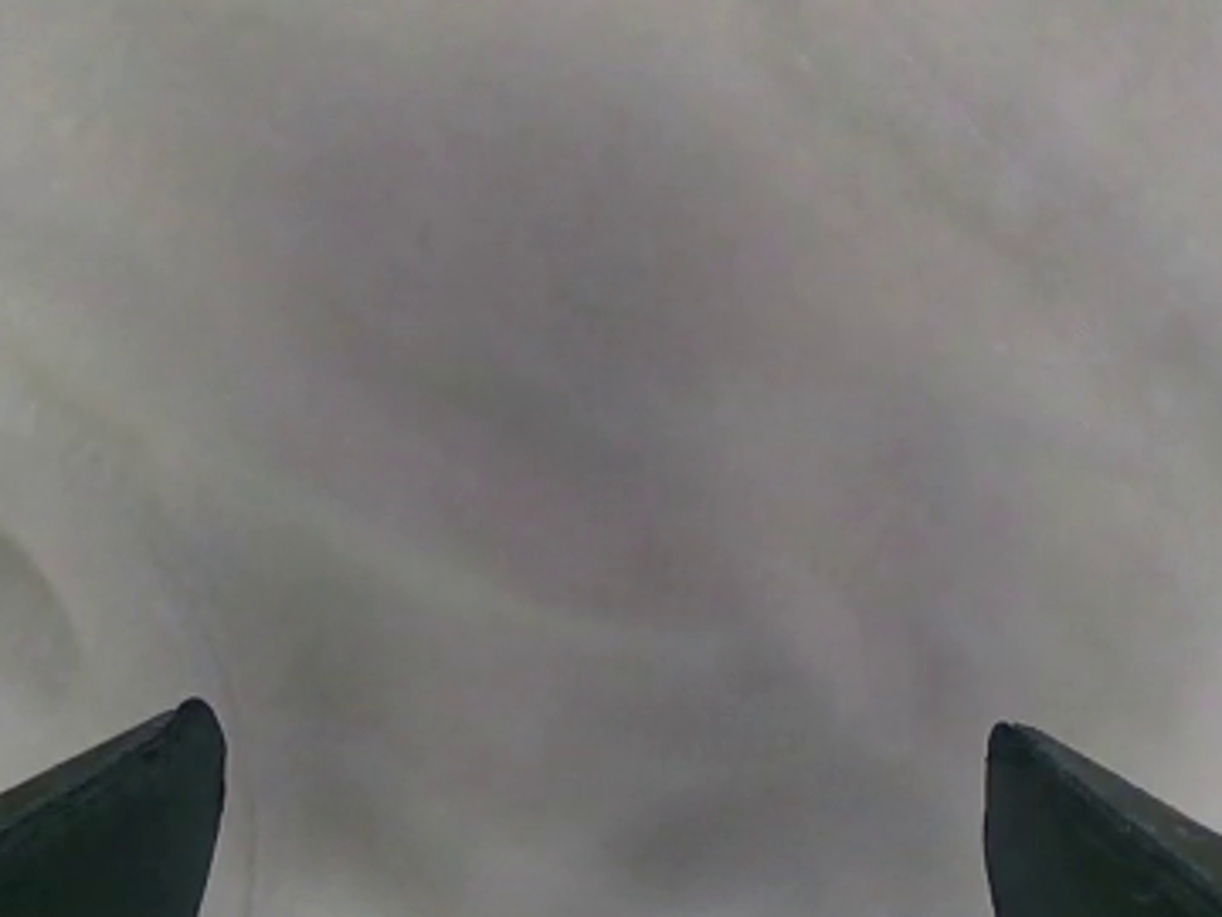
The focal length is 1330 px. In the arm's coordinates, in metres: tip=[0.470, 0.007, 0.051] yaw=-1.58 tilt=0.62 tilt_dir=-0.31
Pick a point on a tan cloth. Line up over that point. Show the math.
Tan cloth: at (636, 300)
Where the gripper would land: (555, 643)
Gap right in the picture ≈ 0.011 m
Gap up in the picture ≈ 0.046 m
Picture right, in the arm's axes = (cos(yaw), sin(yaw)) = (cos(-1.58), sin(-1.58)) = (-0.009, -1.000)
Picture up, in the arm's axes = (-sin(yaw), cos(yaw)) = (1.000, -0.009)
Move = gap right × picture right + gap up × picture up = 0.011 × (-0.009, -1.000) + 0.046 × (1.000, -0.009) = (0.046, -0.011) m
Target = tip + move = (0.470, 0.007) + (0.046, -0.011) = (0.516, -0.004) m
Distance to move = √(0.046² + (-0.011)²) = 0.047 m
Lined up to begin with (within 0.02 m)? 0.047 ≥ 0.02, so no
